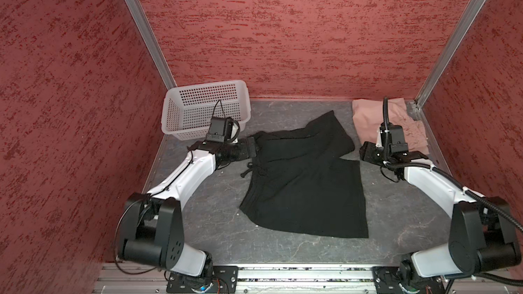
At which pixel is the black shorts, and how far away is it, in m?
(304, 178), 0.952 m
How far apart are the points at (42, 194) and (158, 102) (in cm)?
58.9
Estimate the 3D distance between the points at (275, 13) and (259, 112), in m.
0.45
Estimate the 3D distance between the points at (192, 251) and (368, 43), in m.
0.93
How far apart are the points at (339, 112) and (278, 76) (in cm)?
33.5
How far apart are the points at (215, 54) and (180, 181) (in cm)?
70.0
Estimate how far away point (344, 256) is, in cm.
80.2
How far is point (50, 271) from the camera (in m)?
0.60
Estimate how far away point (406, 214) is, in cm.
89.4
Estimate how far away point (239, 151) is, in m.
0.81
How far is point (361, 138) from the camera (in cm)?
108.8
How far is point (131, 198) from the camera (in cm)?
45.0
